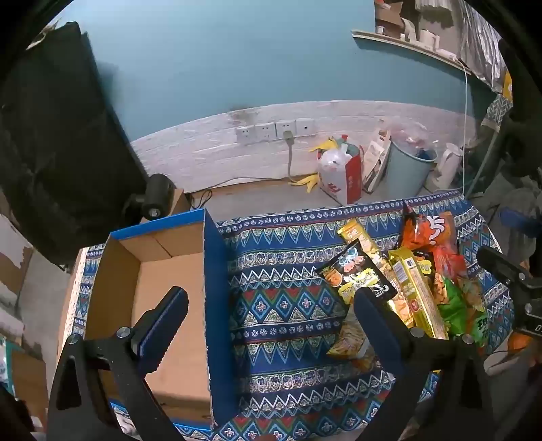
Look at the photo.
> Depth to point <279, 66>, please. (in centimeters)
60.0
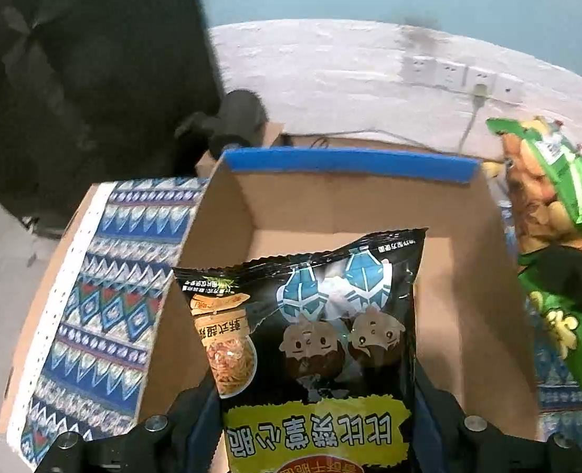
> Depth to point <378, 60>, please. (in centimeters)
72.5
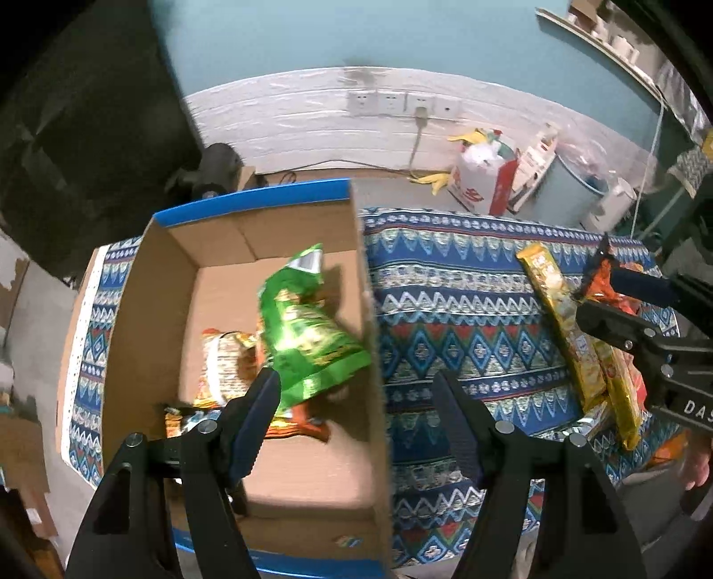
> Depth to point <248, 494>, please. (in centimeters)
20.8
